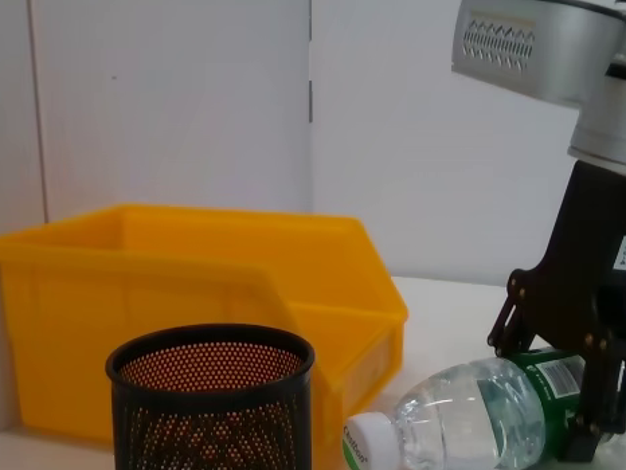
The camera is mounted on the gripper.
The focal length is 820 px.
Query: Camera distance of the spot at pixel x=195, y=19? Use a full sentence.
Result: In camera coordinates, the spot at pixel x=195, y=19 has a depth of 0.66 m.
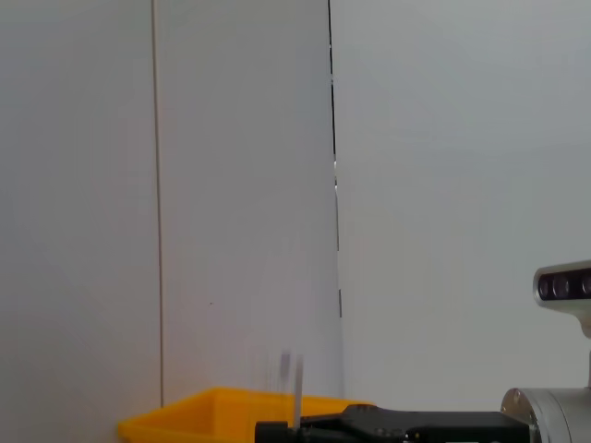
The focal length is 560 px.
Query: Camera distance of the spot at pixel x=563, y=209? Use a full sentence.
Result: In camera coordinates, the spot at pixel x=563, y=209 has a depth of 0.74 m.
